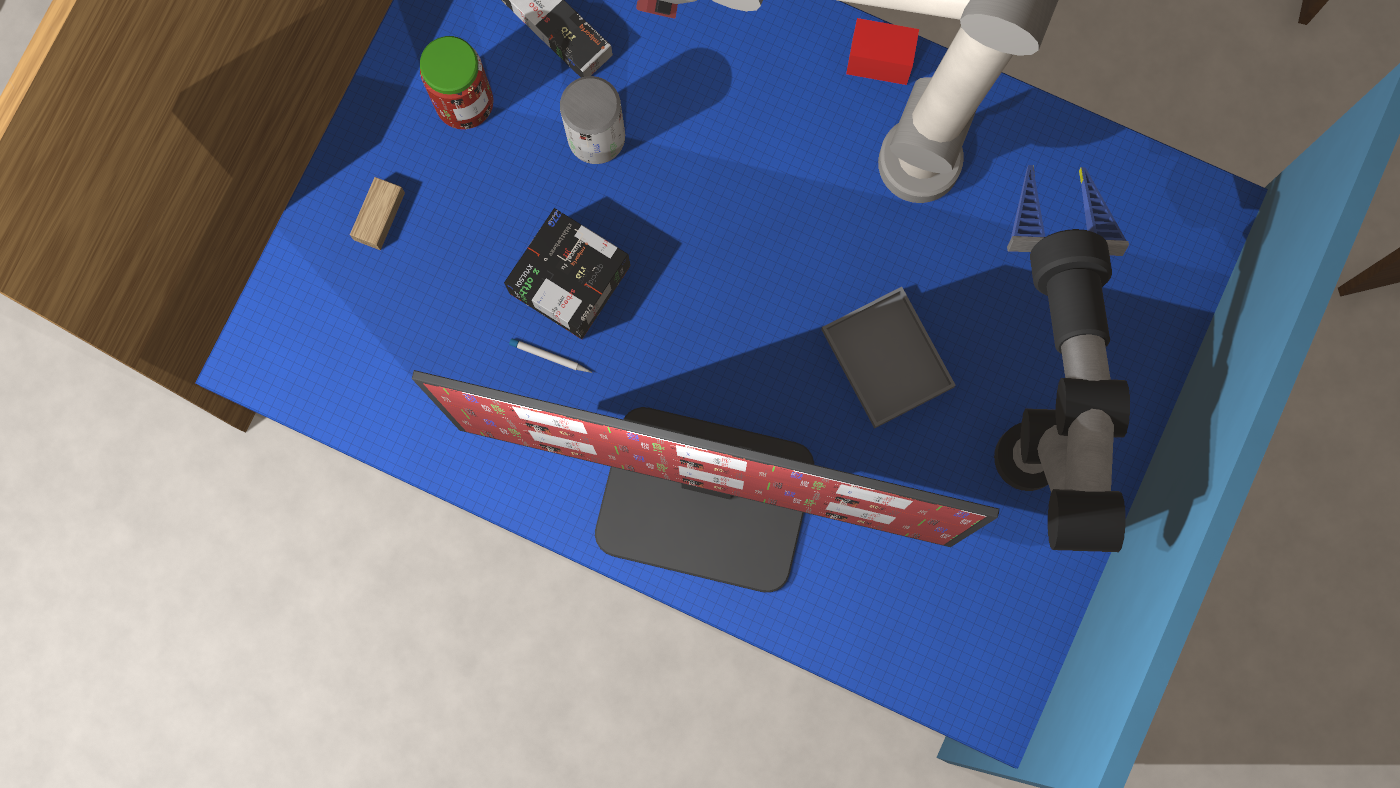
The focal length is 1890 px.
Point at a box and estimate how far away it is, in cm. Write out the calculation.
Location: (567, 273)
Edges: (541, 313), (594, 233)
Span in pixels = √((594 − 541)² + (313 − 233)²) = 96 px
Actual span ≈ 10.6 cm
Depth = focal length × actual span ÷ span in pixels = 1890 × 10.6 ÷ 96 = 208.7 cm
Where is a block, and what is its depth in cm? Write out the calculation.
Location: (377, 213)
Edges: (364, 243), (390, 183)
Span in pixels = √((390 − 364)² + (243 − 183)²) = 65 px
Actual span ≈ 7.4 cm
Depth = focal length × actual span ÷ span in pixels = 1890 × 7.4 ÷ 65 = 215.2 cm
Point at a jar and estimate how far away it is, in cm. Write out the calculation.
Location: (456, 82)
Edges: (429, 94), (483, 70)
Span in pixels = √((483 − 429)² + (94 − 70)²) = 59 px
Actual span ≈ 6.4 cm
Depth = focal length × actual span ÷ span in pixels = 1890 × 6.4 ÷ 59 = 205.0 cm
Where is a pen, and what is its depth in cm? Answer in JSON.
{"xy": [547, 355], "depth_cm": 211.1}
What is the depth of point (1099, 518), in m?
1.727
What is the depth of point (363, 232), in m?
2.116
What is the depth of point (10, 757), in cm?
274.7
